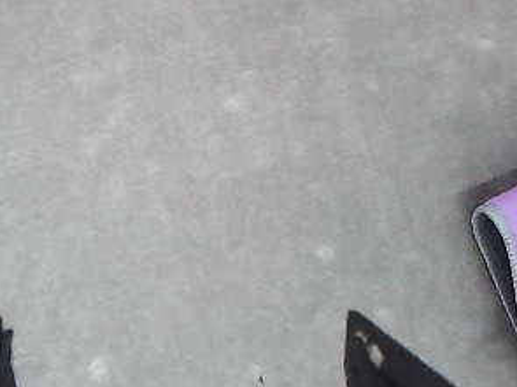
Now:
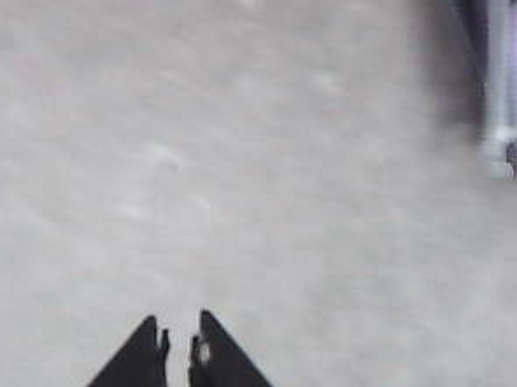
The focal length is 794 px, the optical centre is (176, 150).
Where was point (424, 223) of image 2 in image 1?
out of view
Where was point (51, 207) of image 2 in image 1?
out of view
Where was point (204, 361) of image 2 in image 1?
on the gripper
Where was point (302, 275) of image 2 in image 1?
out of view
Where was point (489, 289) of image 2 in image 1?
out of view
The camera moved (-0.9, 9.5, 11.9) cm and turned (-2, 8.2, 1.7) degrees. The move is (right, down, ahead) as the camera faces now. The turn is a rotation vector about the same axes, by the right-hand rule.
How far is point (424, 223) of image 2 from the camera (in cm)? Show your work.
Same point in image 1: out of view, so can't triangulate
Estimated depth ≈ 32.0 cm
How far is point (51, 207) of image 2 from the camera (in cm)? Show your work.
Same point in image 1: out of view, so can't triangulate
Estimated depth ≈ 27.2 cm
